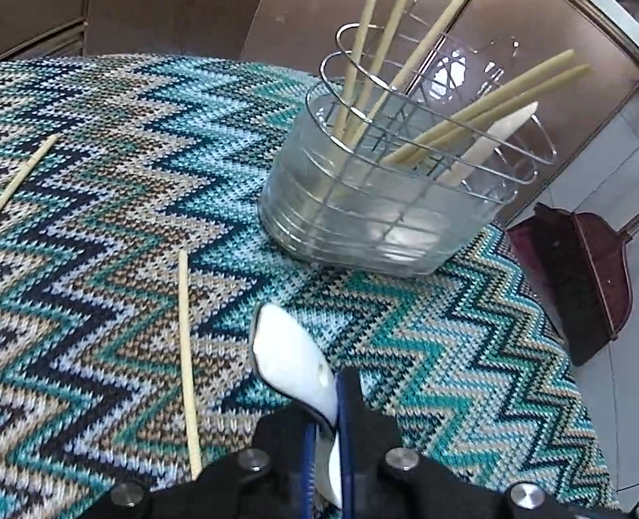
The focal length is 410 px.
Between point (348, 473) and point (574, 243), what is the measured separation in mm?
772

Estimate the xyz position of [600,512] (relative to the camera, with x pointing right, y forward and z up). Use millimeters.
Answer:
(128, 125, -114)

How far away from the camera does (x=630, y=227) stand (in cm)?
59.6

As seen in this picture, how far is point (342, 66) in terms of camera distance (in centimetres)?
96.3

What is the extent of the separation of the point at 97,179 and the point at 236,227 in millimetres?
100

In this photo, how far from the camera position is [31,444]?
139 mm

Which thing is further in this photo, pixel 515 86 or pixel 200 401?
pixel 200 401

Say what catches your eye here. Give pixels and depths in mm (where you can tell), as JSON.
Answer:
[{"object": "zigzag tablecloth", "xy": [69, 291], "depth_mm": 189}, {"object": "wire utensil holder", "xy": [401, 184]}, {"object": "white spoon", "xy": [291, 350]}]

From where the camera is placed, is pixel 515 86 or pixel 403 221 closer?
pixel 515 86

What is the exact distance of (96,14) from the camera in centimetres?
42.8

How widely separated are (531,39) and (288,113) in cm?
74.8

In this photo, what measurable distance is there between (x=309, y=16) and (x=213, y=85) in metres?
0.722

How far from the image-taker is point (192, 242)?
0.238 metres

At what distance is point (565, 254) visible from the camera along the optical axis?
691 mm

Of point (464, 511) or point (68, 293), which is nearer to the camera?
point (464, 511)

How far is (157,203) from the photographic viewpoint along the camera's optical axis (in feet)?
0.799

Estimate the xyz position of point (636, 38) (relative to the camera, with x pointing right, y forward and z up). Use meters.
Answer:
(0.712, 0.611, 0.513)

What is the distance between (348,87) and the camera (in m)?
0.203
